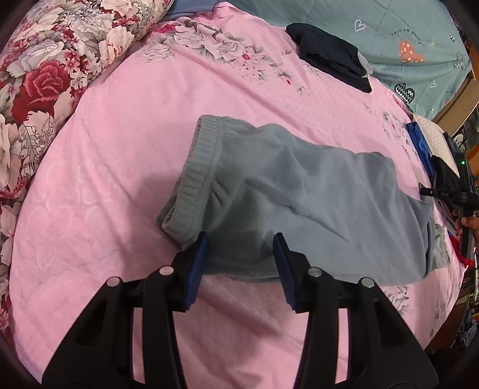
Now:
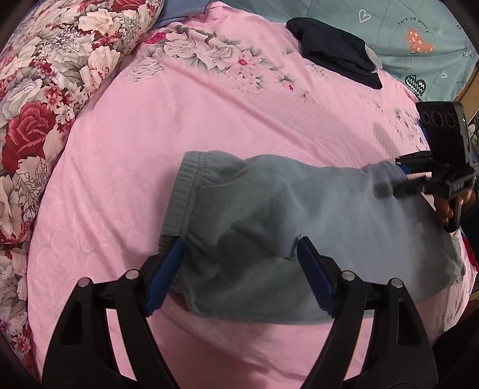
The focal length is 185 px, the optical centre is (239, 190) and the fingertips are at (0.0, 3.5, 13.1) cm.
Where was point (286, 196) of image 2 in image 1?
[290, 156]
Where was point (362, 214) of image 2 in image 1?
[357, 188]
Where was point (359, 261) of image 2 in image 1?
[355, 232]
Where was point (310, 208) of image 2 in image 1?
[309, 170]
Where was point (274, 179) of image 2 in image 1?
[280, 143]
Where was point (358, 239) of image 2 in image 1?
[353, 208]
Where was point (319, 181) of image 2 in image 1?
[316, 153]
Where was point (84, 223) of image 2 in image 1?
[88, 177]
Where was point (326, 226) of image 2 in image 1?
[325, 189]
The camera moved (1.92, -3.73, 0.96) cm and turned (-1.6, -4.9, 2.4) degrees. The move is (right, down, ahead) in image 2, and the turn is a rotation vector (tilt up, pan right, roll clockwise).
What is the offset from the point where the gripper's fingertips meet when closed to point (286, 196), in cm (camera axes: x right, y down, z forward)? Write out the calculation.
In image 1: (290, 156)
Lens distortion: small
With the camera's turn undone = (290, 156) rotated by (1.6, 4.9, -2.4) degrees = (306, 147)
Shift in y = 147 - 196 = -49 px
Pixels from centre = 147 - 190 = -43 px
Depth = (focal length * move down - pixels from centre * move ahead) / shift = (185 * (-3.73) - (-43) * 0.96) / (-49) = (-690.05 - (-41.28)) / (-49) = -648.77 / (-49) = 13.2 cm
Right of the camera = (x - centre x) * depth / focal length = (286 - 239) * 13.2 / 185 = 3.4 cm
Down from the camera = (y - centre y) * depth / focal length = (196 - 190) * 13.2 / 185 = 0.4 cm
From the fingertips = (right, down, depth) - fingertips = (3.4, 0.4, 13.2) - (0.0, 3.5, 13.1) = (3.4, -3.1, 0.1) cm
Between the fingers? no
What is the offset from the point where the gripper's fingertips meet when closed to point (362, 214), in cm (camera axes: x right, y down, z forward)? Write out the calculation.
In image 1: (357, 188)
Lens distortion: too large to triangulate
Depth by eye ≈ 15.5 cm
Right of the camera ≈ 12.4 cm
Down from the camera ≈ 2.4 cm
From the fingertips = (right, down, depth) - fingertips = (12.4, 2.4, 15.5) - (0.0, 3.5, 13.1) = (12.4, -1.1, 2.4) cm
Between the fingers? no
